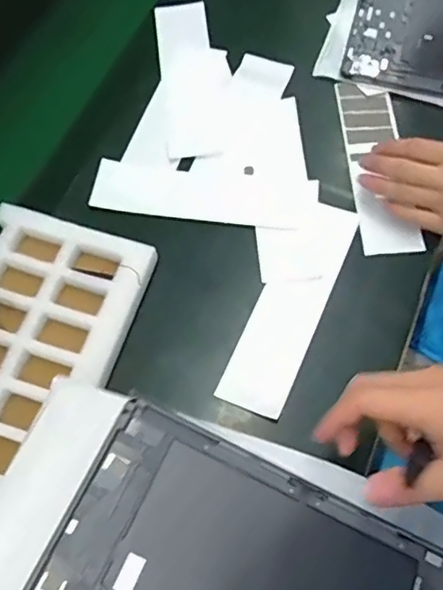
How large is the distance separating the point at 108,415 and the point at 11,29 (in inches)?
22.27

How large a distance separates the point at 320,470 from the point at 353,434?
33mm

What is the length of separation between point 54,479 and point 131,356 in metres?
0.129

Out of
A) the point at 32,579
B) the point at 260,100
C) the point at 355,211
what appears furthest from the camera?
the point at 260,100

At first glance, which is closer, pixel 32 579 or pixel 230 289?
pixel 32 579

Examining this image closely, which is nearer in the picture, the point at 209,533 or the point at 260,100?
the point at 209,533

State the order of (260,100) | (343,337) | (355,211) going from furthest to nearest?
(260,100) > (355,211) > (343,337)

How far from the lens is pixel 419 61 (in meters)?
0.611

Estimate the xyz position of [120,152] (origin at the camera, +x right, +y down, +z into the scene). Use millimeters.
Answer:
(-100, -141, 563)

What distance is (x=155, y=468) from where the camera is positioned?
33.8 cm

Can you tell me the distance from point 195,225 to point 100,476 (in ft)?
0.866

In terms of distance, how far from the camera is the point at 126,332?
0.460 m

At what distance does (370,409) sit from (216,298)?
0.187m

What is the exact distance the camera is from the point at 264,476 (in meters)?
0.346

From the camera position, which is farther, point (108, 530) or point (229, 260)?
point (229, 260)

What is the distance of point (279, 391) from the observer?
45.3 cm

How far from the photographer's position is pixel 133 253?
489mm

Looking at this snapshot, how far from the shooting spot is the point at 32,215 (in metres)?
0.505

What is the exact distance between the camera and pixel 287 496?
34.4 cm

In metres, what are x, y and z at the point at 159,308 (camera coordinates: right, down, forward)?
(-0.052, 0.012, 0.472)

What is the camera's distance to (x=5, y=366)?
447mm

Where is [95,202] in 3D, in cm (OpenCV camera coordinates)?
(-12.0, -8.8, 53.9)

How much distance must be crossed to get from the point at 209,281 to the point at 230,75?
0.257 metres
